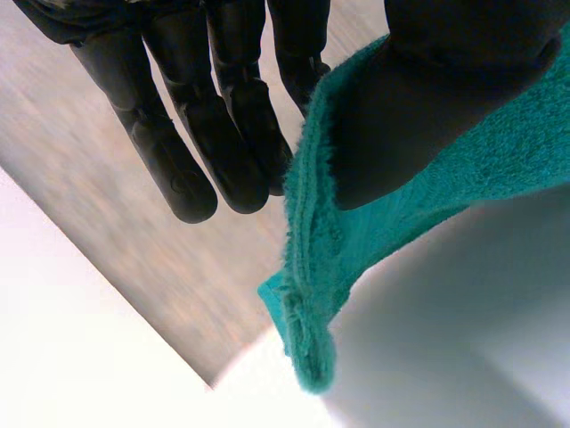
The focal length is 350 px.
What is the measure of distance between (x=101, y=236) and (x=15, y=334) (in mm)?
219

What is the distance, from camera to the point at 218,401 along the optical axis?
524mm

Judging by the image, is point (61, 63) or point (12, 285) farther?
point (61, 63)

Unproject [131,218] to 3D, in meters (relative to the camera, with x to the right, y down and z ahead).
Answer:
(-0.263, 0.002, 0.594)

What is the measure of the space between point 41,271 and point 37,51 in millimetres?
361

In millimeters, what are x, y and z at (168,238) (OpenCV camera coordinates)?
(-201, 37, 599)

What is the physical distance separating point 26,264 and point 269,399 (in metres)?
0.384

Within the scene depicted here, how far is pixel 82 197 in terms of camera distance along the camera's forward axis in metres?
0.589

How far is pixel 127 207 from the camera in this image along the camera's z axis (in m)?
0.592

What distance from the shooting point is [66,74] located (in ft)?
1.874

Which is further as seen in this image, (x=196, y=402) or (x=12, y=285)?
(x=196, y=402)

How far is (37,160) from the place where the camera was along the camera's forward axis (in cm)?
58.2

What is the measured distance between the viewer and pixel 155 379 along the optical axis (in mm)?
502

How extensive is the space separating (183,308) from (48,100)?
0.415 m

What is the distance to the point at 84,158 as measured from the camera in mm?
583

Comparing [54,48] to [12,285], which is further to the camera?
[54,48]

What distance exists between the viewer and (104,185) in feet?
1.930
